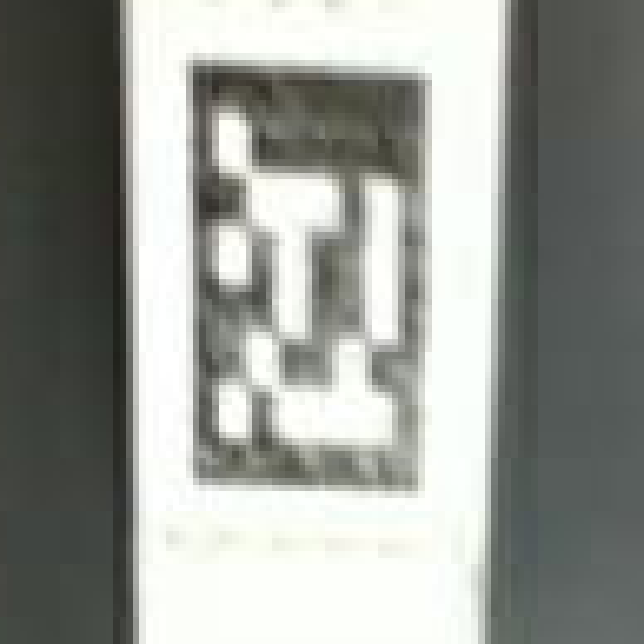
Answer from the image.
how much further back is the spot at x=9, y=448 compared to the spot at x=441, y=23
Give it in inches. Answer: 1.3
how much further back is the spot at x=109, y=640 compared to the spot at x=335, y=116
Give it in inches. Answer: 1.4
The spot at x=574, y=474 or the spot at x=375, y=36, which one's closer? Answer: spot at x=375, y=36
